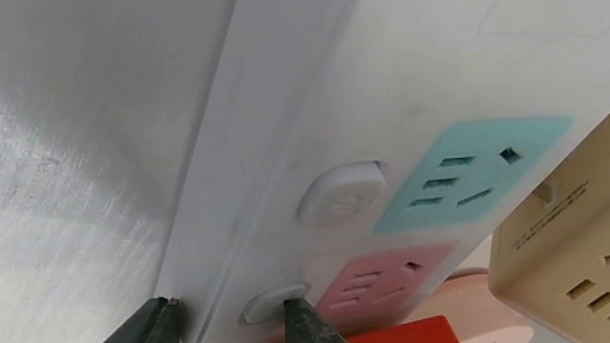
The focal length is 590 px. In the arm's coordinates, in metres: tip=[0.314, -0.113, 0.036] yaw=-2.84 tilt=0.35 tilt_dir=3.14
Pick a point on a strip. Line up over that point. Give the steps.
Strip: pixel (359, 97)
Going straight down, the gripper lands at: (228, 304)
Gap right in the image ≈ 0.020 m
Gap up in the image ≈ 0.070 m
Image right, in the arm's axes = (cos(yaw), sin(yaw)) = (cos(-2.84), sin(-2.84)) = (-0.955, -0.297)
Image up, in the arm's axes = (-sin(yaw), cos(yaw)) = (0.297, -0.955)
Move = gap right * image right + gap up * image up = 0.020 * (-0.955, -0.297) + 0.070 * (0.297, -0.955) = (0.002, -0.073) m
New position = tip + move = (0.314, -0.113) + (0.002, -0.073) = (0.316, -0.186) m
Distance to move = sqrt(0.002^2 + (-0.073)^2) = 0.073 m
Lined up before moving (within 0.02 m)? 0.073 >= 0.02, so no
